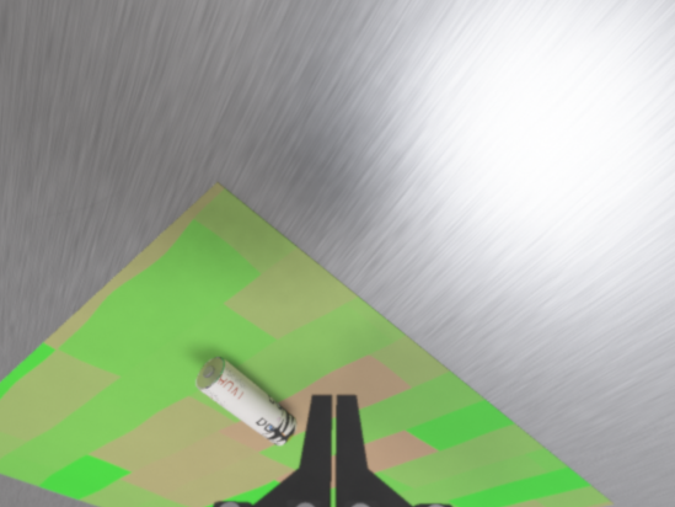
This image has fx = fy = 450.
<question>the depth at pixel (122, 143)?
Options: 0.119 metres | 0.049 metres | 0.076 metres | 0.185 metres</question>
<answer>0.119 metres</answer>
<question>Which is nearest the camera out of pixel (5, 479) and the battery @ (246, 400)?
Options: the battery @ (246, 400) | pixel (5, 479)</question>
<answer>the battery @ (246, 400)</answer>
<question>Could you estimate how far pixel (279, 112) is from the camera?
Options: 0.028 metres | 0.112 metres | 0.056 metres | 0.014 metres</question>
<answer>0.112 metres</answer>
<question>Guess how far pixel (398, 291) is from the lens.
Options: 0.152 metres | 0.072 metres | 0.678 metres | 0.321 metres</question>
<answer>0.152 metres</answer>
